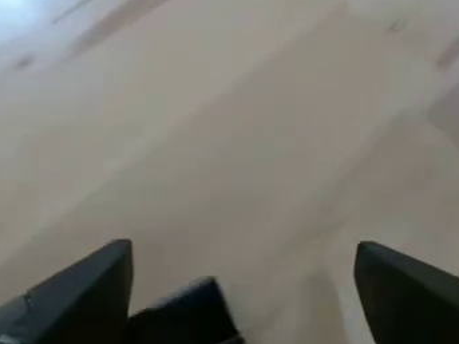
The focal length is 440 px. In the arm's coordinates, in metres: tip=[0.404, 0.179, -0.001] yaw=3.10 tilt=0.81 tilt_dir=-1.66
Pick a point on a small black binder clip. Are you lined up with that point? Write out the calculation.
Small black binder clip: at (177, 337)
Where the gripper would land if lowered vertically: (248, 274)
Gap right in the image ≈ -0.019 m
Gap up in the image ≈ -0.017 m
Image right, in the arm's axes = (cos(yaw), sin(yaw)) = (cos(3.10), sin(3.10)) = (-0.999, 0.042)
Image up, in the arm's axes = (-sin(yaw), cos(yaw)) = (-0.042, -0.999)
Move = gap right × image right + gap up × image up = -0.019 × (-0.999, 0.042) + (-0.017) × (-0.042, -0.999) = (0.020, 0.016) m
Target = tip + move = (0.404, 0.179) + (0.020, 0.016) = (0.424, 0.195) m
Length of the move = √(0.020² + 0.016²) = 0.026 m
Lined up (within 0.02 m)? 0.026 ≥ 0.02, so no
